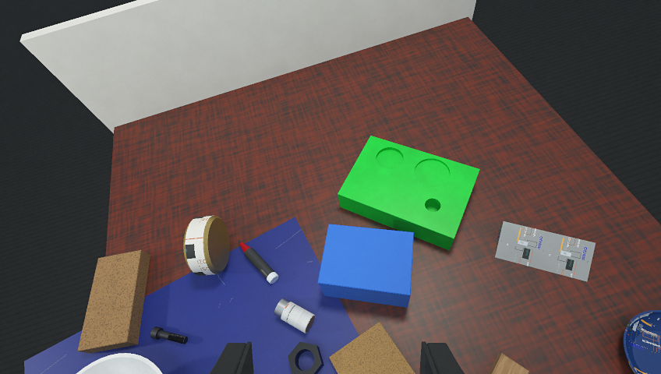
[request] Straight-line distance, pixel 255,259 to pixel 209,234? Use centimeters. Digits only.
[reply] 8.0
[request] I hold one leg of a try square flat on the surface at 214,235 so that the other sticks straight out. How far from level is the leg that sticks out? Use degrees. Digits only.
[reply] 0
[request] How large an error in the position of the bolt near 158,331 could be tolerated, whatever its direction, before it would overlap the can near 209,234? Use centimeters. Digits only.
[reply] 8.1
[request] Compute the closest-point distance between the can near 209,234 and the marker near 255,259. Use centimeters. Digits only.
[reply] 1.3
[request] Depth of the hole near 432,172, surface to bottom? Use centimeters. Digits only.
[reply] 0.4
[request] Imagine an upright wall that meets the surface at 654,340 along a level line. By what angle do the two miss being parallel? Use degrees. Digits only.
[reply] 90
